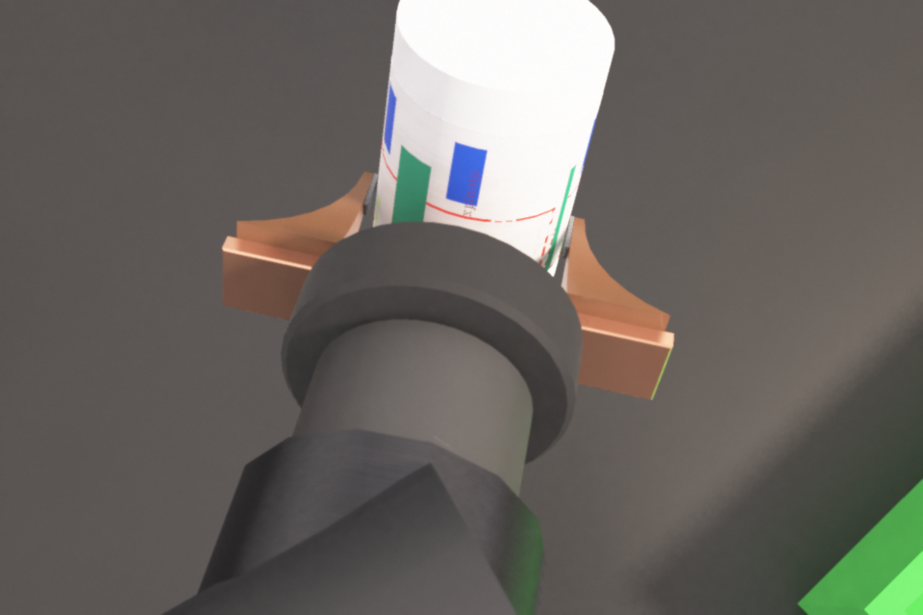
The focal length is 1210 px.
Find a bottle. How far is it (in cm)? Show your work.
Location: (492, 116)
Opposite edges: (387, 91), (589, 142)
Size in the image = √((589 − 387)² + (142 − 91)²) = 208 px
Physical size ≈ 6.1 cm
Depth = focal length × physical size ÷ size in the image = 1210 × 6.1 ÷ 208 = 35.5 cm
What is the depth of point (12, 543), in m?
0.68
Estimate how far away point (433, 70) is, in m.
0.33
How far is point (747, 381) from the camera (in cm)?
69.1
